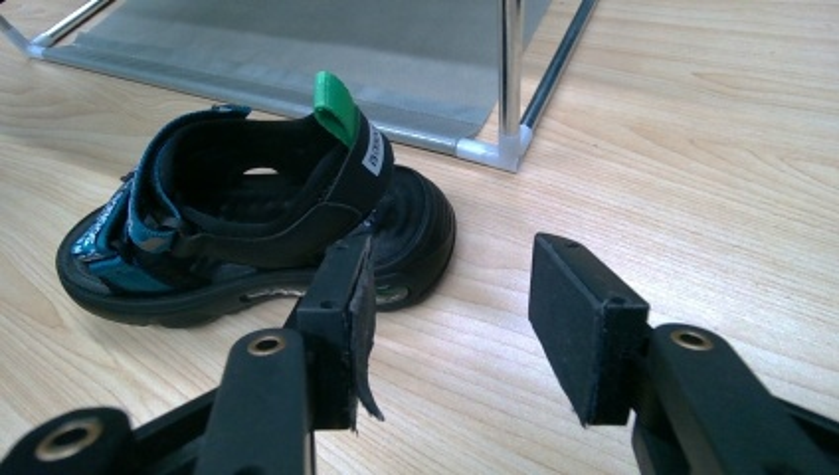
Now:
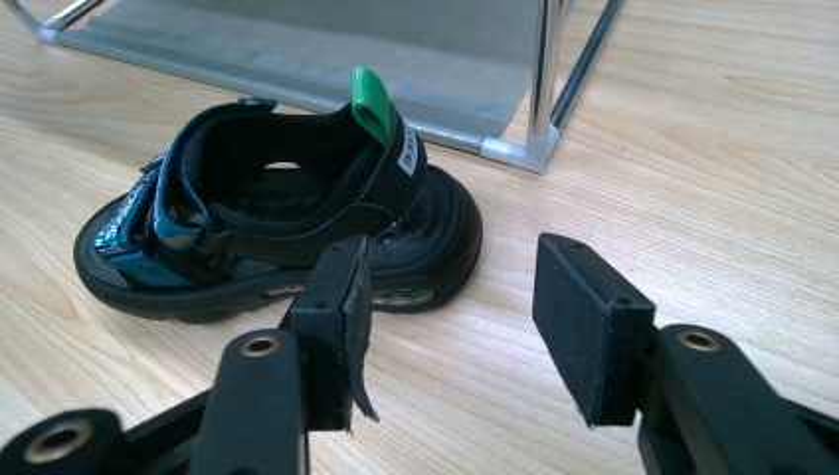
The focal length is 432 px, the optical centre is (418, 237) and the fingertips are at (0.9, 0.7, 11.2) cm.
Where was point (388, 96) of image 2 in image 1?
[354, 100]
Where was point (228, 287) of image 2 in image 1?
[208, 291]
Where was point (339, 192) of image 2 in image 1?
[305, 193]
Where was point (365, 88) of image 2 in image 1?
[327, 91]
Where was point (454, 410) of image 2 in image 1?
[428, 405]
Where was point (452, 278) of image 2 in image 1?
[425, 275]
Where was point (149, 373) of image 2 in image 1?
[132, 378]
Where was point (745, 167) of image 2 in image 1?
[713, 160]
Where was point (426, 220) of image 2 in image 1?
[399, 220]
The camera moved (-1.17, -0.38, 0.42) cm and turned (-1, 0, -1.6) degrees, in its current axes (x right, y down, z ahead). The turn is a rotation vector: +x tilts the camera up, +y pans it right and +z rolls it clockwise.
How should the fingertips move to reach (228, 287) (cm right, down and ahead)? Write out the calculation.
Same point in image 1: (208, 291)
Lens distortion: small
With the camera's turn undone = (208, 291) rotated by (1, 0, 1.6) degrees = (207, 277)
Shift in x = 207 - 228 = -21 px
Pixels from centre = 207 - 418 = -211 px
Depth = (focal length * move right - pixels from centre * move ahead) / shift = (432 * (-1.17) - (-211) * 0.42) / (-21) = (-505.44 - (-88.62)) / (-21) = -416.82 / (-21) = 19.8 cm
Right of the camera = (x - centre x) * depth / focal length = (228 - 418) * 19.8 / 432 = -8.7 cm
Down from the camera = (y - centre y) * depth / focal length = (287 - 237) * 19.8 / 432 = 2.3 cm
Offset = (right, down, depth) - fingertips = (-8.7, 2.3, 19.8) - (0.9, 0.7, 11.2) = (-9.6, 1.6, 8.6) cm
Between the fingers? no
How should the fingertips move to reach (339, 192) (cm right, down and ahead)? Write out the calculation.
Same point in image 1: (305, 193)
Lens distortion: small
With the camera's turn undone = (305, 193) rotated by (1, 0, 1.6) degrees = (306, 182)
Shift in x = 306 - 339 = -33 px
Pixels from centre = 306 - 418 = -112 px
Depth = (focal length * move right - pixels from centre * move ahead) / shift = (432 * (-1.17) - (-112) * 0.42) / (-33) = (-505.44 - (-47.04)) / (-33) = -458.4 / (-33) = 13.9 cm
Right of the camera = (x - centre x) * depth / focal length = (339 - 418) * 13.9 / 432 = -2.5 cm
Down from the camera = (y - centre y) * depth / focal length = (192 - 237) * 13.9 / 432 = -1.4 cm
Offset = (right, down, depth) - fingertips = (-2.5, -1.4, 13.9) - (0.9, 0.7, 11.2) = (-3.4, -2.1, 2.7) cm
Between the fingers? no
